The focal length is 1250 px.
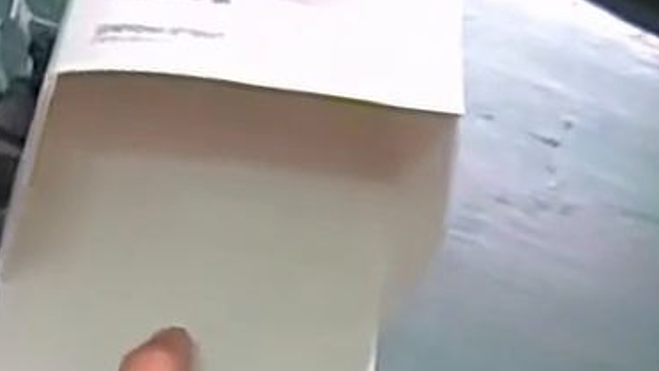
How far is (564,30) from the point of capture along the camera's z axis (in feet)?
2.093

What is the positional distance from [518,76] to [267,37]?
0.228m

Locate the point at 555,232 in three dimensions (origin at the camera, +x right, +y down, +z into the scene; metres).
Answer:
(0.101, 0.021, 0.566)

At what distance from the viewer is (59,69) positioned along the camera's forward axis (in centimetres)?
40.1

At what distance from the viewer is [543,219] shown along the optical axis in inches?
22.38

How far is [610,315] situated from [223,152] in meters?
0.212

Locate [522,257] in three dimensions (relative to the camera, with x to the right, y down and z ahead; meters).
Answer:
(0.084, 0.031, 0.555)

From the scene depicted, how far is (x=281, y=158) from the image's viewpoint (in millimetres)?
417

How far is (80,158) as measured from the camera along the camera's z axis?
40.8 centimetres

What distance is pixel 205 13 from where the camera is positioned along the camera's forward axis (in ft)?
1.369

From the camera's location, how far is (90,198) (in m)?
0.410

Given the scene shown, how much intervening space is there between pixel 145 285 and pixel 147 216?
2.3cm

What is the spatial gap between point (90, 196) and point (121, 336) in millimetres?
47

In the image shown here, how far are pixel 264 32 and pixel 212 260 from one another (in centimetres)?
7.8

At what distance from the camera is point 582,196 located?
57.8 centimetres

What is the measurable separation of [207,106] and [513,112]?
0.228m

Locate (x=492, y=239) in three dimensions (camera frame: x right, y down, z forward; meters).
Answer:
(0.071, 0.024, 0.557)

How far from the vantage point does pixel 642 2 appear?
0.665 metres
